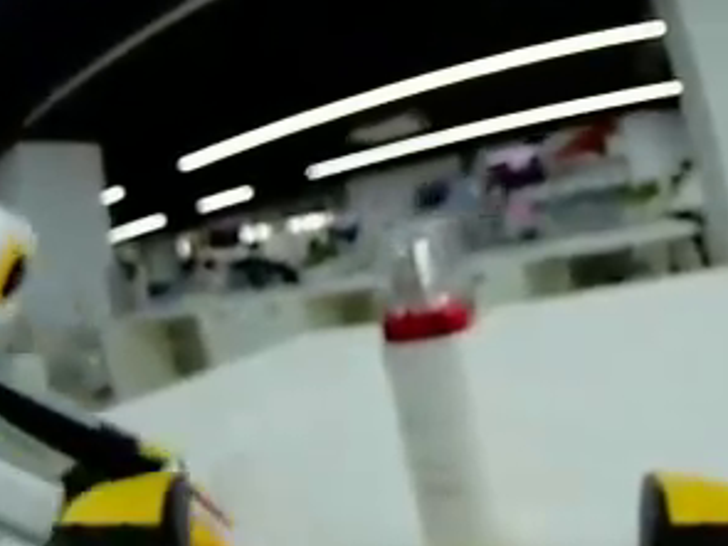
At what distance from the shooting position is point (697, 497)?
3.35 inches

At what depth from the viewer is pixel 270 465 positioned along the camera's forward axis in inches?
16.72

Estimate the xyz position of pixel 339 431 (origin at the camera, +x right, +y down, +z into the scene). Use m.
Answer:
(-0.026, 0.152, 0.488)

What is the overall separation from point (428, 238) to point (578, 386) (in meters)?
0.318

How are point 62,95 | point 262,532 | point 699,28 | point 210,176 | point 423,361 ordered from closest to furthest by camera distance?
point 423,361
point 262,532
point 699,28
point 62,95
point 210,176

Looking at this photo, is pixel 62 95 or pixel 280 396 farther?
pixel 62 95

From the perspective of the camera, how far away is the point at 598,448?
31.6 cm

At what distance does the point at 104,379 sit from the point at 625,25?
498.8 cm

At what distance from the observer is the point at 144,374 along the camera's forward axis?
11.454 feet

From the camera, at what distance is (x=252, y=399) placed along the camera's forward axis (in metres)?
0.676

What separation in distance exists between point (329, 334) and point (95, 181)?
14.291 feet

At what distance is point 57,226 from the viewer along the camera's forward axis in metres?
4.130

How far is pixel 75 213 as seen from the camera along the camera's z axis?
4296 mm

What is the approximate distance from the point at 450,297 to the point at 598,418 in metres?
0.239

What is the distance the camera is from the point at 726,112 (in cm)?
204.7

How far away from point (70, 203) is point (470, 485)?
4.980m

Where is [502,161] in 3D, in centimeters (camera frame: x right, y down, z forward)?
(128.2, -103.9, 468.5)

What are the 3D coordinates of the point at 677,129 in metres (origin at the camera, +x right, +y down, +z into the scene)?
(2.795, -1.281, 3.959)

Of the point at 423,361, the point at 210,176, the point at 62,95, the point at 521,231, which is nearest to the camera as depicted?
the point at 423,361

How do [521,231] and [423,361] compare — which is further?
[521,231]

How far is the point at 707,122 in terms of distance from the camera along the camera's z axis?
85.53 inches

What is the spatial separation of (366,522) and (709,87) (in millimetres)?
2684

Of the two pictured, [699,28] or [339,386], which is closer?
[339,386]
